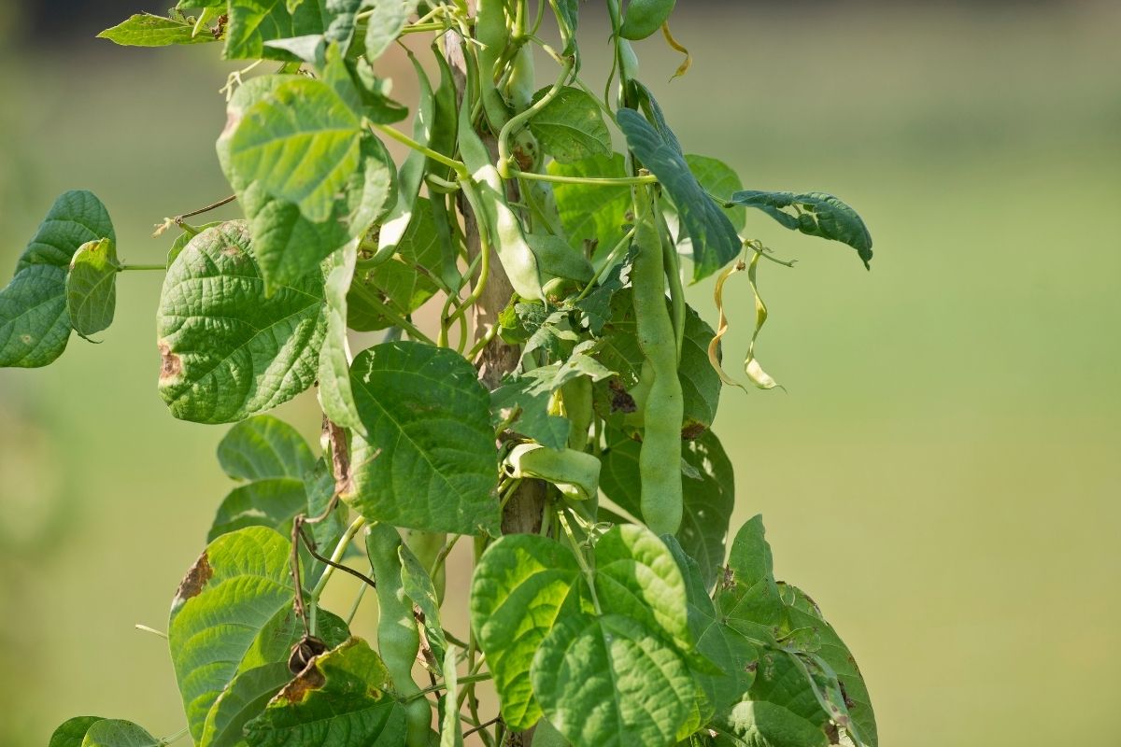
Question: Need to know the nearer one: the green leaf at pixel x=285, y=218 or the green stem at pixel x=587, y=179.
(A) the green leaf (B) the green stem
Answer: (A) the green leaf

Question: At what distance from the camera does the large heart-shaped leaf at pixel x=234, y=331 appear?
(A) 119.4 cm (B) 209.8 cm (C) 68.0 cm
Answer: (C) 68.0 cm

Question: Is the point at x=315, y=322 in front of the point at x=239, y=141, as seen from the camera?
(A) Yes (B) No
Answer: (B) No

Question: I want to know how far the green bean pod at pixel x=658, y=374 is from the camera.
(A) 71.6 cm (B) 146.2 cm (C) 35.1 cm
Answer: (A) 71.6 cm

